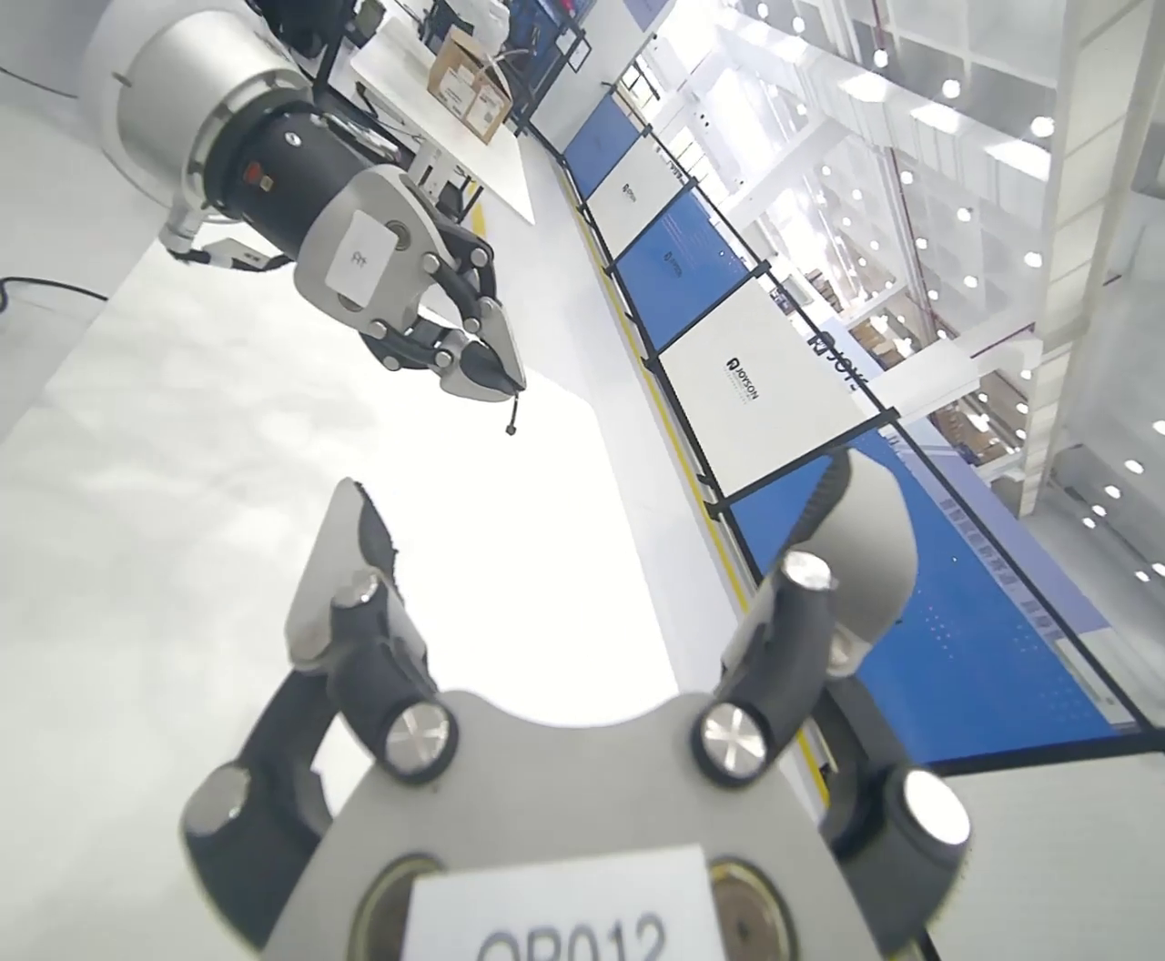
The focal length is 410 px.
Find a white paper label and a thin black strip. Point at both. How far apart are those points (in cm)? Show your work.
White paper label: at (644, 905), depth ≈ 4.1 cm
Thin black strip: at (879, 419), depth ≈ 168.8 cm
Difference across the image ≈ 112.4 cm
Depth difference = 168.8 − 4.1 = 164.7 cm
Distance = √(difference across the image² + depth difference²) = √(112.4² + 164.7²) = 199.4 cm
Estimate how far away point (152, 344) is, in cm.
29.1
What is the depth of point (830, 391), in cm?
187.8
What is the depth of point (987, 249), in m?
3.635
